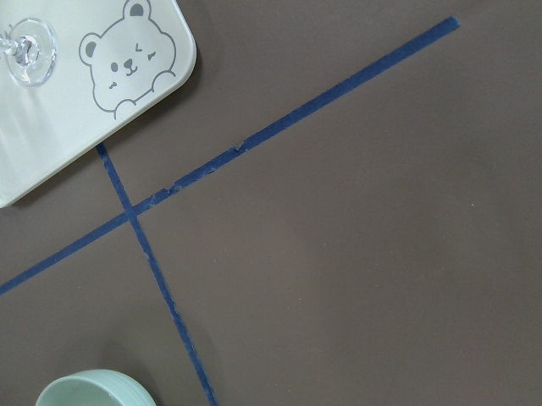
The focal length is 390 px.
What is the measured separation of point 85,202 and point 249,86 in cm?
21.0

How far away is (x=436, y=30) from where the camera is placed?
28.6 centimetres

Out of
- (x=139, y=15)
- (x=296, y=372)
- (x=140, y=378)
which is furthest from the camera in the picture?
(x=140, y=378)

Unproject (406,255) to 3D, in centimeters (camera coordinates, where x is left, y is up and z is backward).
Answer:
(-10.4, -4.1, -30.4)

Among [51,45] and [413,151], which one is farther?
[51,45]

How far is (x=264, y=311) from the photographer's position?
346 mm

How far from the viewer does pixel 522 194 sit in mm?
275

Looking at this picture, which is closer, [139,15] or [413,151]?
[413,151]

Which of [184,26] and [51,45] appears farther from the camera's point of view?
[51,45]

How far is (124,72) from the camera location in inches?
14.77

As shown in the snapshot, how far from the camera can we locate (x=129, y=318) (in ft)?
1.296

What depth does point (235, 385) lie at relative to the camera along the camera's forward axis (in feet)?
1.184

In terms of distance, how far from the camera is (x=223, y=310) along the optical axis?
0.360m

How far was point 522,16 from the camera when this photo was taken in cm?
26.7

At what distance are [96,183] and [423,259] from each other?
0.316 metres

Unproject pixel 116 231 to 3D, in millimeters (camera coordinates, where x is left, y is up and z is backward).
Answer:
(156, -30, -393)

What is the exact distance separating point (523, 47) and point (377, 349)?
0.247 m

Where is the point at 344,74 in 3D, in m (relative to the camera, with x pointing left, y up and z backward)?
(-0.057, 0.100, -0.309)

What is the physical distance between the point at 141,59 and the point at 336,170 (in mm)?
212

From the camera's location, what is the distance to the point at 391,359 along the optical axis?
313 millimetres

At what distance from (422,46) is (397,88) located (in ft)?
0.112

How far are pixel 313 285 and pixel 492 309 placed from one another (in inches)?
5.27

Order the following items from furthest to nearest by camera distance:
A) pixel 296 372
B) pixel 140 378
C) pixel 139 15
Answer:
pixel 140 378 > pixel 139 15 > pixel 296 372
